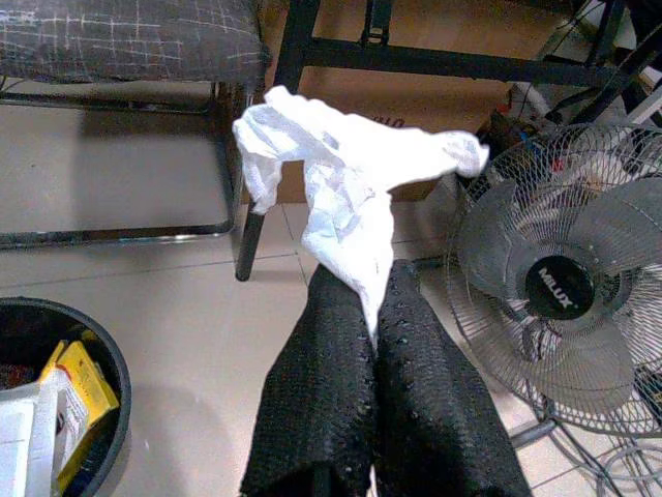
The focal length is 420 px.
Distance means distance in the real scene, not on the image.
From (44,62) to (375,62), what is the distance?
1.258ft

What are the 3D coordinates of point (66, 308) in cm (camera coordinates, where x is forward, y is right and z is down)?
(47.0, -30.3, 7.3)

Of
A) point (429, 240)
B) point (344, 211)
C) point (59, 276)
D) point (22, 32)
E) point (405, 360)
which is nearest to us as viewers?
point (405, 360)

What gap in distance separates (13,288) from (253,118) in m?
0.814

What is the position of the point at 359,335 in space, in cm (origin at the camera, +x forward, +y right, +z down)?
(6.5, 0.4, 1.4)

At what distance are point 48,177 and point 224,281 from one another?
41.2 cm

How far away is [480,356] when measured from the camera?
2.920 ft

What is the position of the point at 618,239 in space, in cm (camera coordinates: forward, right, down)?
(57.1, 39.1, -0.5)

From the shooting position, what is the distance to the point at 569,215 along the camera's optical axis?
600 mm

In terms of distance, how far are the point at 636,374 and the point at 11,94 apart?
4.145 ft

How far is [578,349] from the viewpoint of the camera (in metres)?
0.637

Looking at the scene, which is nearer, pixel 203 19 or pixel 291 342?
pixel 291 342

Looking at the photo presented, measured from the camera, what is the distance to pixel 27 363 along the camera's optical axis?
21.67 inches

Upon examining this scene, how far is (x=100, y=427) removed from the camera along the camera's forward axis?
0.489 metres

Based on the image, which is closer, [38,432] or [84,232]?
[38,432]

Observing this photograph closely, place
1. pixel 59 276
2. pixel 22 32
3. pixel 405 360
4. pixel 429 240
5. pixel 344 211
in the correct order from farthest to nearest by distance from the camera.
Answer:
pixel 429 240, pixel 59 276, pixel 22 32, pixel 344 211, pixel 405 360

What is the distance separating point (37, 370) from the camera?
56.5 cm

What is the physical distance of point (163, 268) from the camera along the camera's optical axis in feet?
2.641

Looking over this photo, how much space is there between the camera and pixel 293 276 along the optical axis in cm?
87.3

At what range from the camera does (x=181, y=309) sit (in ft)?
2.546

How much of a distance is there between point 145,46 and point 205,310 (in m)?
0.465

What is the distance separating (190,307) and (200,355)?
9.5cm

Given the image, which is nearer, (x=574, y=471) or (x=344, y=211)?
(x=344, y=211)
